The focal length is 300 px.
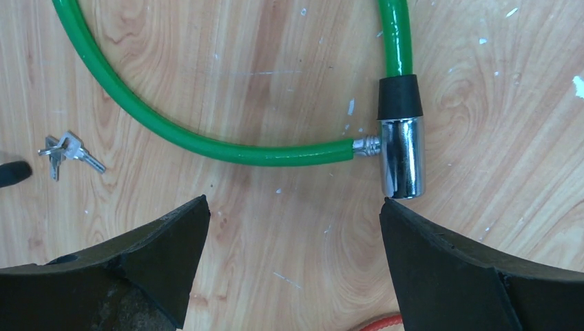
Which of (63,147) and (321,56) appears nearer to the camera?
(321,56)

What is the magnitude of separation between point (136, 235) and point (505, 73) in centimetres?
16.5

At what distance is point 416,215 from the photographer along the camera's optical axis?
11.9cm

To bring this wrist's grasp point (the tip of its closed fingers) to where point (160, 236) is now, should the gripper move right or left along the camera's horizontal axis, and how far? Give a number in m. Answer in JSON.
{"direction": "left", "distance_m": 0.042}

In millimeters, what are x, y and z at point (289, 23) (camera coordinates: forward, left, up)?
(155, 4, 76)

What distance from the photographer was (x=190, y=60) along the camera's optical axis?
7.03 inches

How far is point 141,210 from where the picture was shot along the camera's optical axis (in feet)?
0.774

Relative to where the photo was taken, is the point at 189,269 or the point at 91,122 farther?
the point at 91,122

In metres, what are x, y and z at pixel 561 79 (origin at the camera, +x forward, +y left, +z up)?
(0.130, -0.117, 0.039)

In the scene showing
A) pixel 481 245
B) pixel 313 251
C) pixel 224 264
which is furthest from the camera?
pixel 224 264

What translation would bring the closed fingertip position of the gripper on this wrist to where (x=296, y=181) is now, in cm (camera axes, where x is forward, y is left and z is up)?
(3.7, -0.1, 0.9)

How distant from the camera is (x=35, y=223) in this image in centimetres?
28.5

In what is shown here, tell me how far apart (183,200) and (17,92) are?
0.520 ft

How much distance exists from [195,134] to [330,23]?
106 millimetres

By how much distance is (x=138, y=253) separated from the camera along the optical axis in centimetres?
8.2

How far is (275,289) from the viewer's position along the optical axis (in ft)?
0.735

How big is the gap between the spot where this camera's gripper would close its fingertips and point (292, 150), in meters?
0.033

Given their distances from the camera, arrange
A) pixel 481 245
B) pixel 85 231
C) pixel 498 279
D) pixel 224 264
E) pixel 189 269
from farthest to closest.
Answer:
pixel 85 231, pixel 224 264, pixel 189 269, pixel 481 245, pixel 498 279

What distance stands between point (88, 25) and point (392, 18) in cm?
18.9

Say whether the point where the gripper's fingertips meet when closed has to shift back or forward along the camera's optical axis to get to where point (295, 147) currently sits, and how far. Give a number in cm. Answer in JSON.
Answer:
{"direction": "forward", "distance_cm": 2.0}

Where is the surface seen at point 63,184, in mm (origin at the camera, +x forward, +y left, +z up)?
(253, 201, -14)

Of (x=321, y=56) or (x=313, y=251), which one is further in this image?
(x=313, y=251)

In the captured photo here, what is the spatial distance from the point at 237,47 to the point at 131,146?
0.112 m

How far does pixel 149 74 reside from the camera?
0.624 feet

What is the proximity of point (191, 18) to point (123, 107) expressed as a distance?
0.242 ft

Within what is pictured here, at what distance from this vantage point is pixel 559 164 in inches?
5.57

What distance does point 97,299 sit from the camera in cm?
6.5
